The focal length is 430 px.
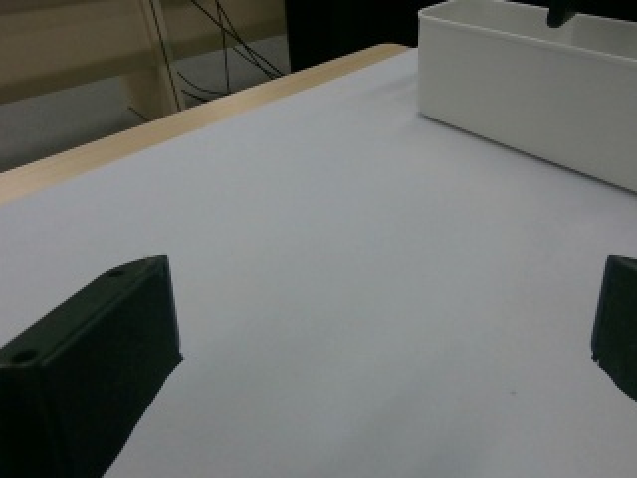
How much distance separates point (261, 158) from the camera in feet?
1.26

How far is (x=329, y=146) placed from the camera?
398 mm

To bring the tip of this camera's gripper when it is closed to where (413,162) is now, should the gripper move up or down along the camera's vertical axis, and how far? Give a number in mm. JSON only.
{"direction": "up", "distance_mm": 74}

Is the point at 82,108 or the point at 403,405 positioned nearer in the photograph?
the point at 403,405

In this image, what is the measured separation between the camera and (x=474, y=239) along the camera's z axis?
28.9cm

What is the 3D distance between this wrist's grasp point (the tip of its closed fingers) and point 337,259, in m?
0.17

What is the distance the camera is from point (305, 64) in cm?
156.7

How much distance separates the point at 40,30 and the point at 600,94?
1.57m

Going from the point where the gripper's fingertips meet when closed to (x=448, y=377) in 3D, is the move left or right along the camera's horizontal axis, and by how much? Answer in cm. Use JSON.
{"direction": "right", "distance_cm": 4.7}

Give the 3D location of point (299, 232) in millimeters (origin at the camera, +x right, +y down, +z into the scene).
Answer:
(-13, -5, 304)

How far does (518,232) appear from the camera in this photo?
0.29 m

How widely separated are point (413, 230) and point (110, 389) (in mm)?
252

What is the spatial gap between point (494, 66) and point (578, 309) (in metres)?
0.21

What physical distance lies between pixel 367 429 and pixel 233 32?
1733 mm

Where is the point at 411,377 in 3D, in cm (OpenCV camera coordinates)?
(4.6, 6.9, 21.2)

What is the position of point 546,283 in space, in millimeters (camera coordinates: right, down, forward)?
(140, 28, 256)

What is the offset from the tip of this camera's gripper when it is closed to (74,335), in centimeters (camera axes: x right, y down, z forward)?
(-5.3, 0.6, -4.8)

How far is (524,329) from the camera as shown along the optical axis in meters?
0.23

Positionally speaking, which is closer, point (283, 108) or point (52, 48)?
point (283, 108)

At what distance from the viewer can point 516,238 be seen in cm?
28.9

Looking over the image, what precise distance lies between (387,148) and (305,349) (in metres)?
0.23

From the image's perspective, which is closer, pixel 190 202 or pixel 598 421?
pixel 598 421

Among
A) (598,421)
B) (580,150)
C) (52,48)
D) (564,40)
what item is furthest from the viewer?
(52,48)

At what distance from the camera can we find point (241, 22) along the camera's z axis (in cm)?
166.6

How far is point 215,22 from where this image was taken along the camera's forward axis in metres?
1.62

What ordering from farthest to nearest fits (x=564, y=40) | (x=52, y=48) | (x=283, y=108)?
(x=52, y=48) → (x=283, y=108) → (x=564, y=40)

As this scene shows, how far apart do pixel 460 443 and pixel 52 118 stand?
91.67 inches
